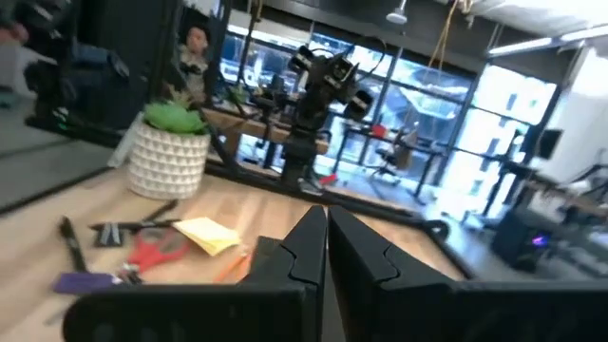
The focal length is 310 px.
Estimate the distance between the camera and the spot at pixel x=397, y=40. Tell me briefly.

About 4.39 m from the camera.

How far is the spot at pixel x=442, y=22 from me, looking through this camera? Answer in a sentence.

It's about 4.29 m away.

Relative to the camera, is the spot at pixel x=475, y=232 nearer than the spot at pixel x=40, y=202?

no

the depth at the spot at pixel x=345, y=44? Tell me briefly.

Roughly 4.45 m.

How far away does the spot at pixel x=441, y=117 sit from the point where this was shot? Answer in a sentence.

It's roughly 4.54 m from the lens.

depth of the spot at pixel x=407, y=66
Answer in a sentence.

It's about 4.46 m away.

